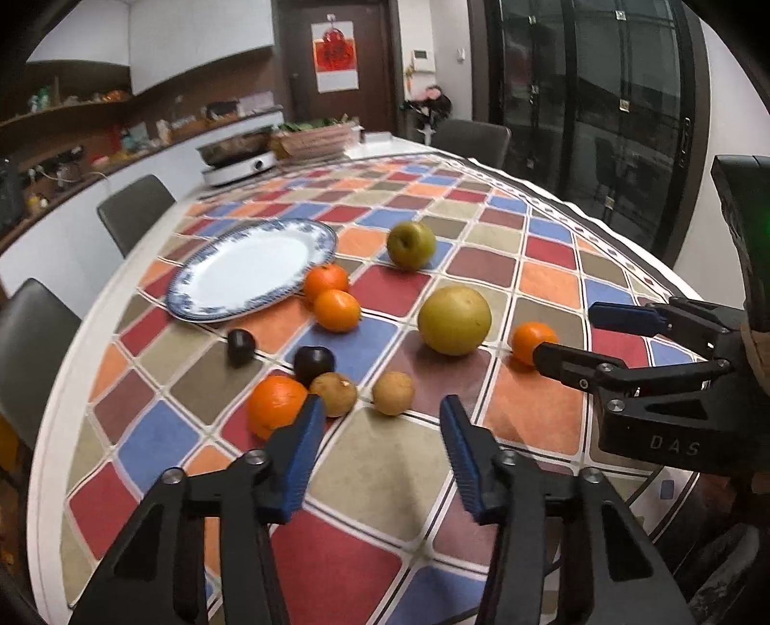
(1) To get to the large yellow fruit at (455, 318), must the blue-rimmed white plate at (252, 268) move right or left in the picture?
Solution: Right
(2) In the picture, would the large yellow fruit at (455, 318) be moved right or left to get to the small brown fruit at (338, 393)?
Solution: Left
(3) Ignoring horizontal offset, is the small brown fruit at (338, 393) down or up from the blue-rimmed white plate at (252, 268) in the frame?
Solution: Down
